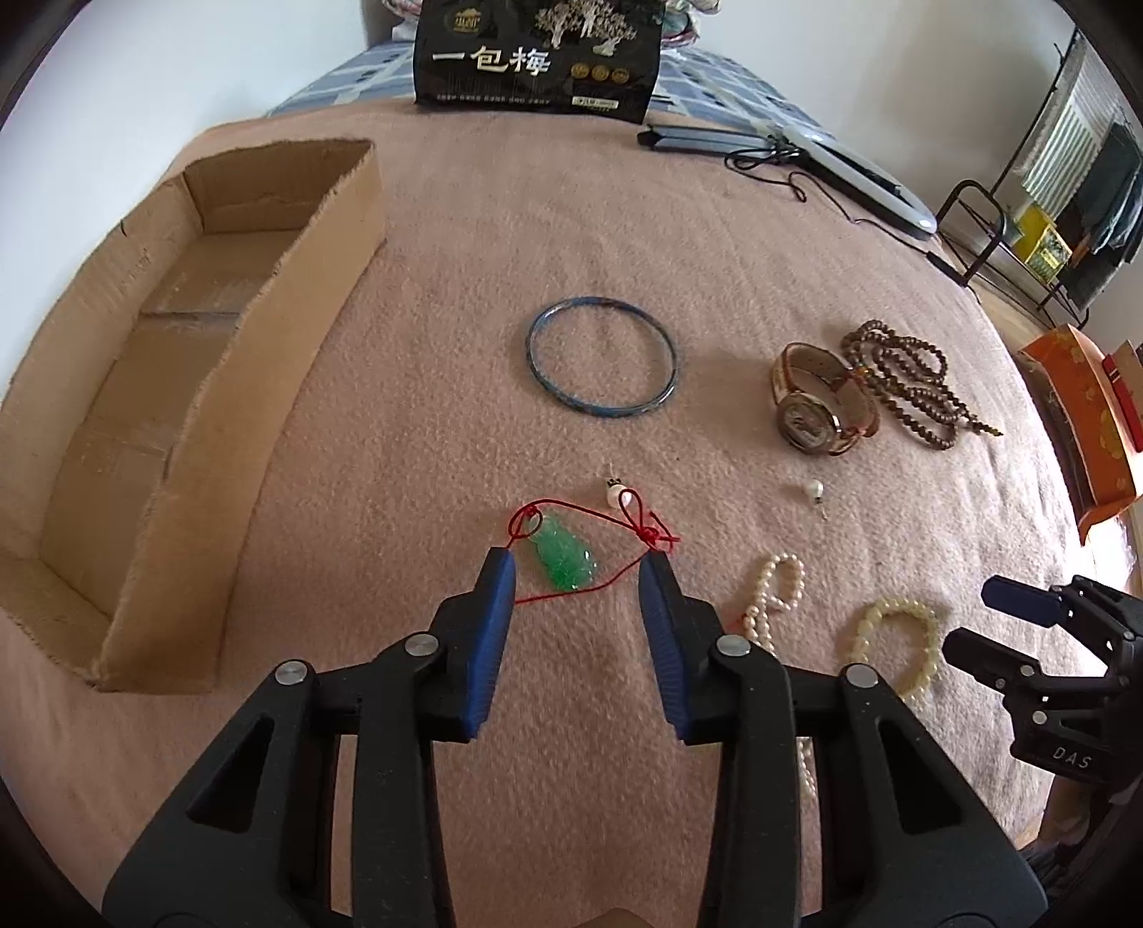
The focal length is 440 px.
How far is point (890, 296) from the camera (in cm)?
27.9
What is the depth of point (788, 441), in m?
0.19
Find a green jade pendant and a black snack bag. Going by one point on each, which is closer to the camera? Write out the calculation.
Green jade pendant: pixel (569, 562), depth ≈ 14.8 cm
Black snack bag: pixel (529, 72), depth ≈ 29.9 cm
Comparison: 14.8 < 29.9
Answer: green jade pendant
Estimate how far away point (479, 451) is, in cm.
16.5
